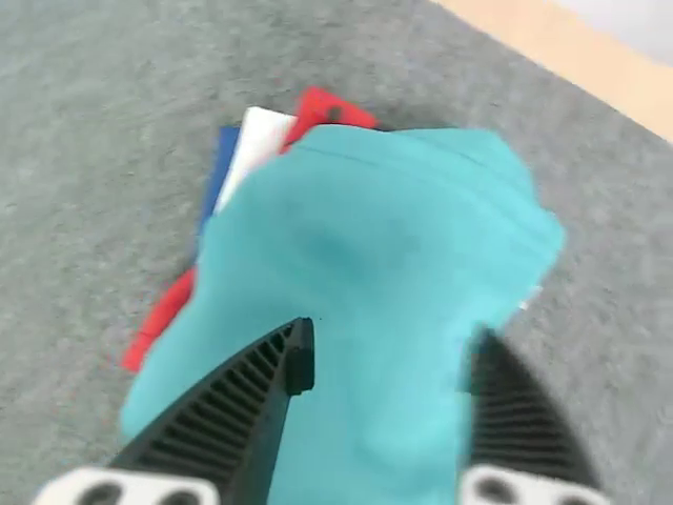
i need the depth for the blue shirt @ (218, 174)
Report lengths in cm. 28 cm
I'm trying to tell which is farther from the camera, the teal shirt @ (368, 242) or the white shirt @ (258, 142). the white shirt
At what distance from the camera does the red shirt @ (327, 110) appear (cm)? 25 cm
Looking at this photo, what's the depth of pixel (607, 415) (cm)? 26 cm
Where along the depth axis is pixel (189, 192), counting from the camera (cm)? 28 cm
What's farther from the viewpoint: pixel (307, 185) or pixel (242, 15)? pixel (242, 15)
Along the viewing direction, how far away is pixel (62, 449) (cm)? 25 cm
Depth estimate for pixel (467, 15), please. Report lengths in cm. 31 cm
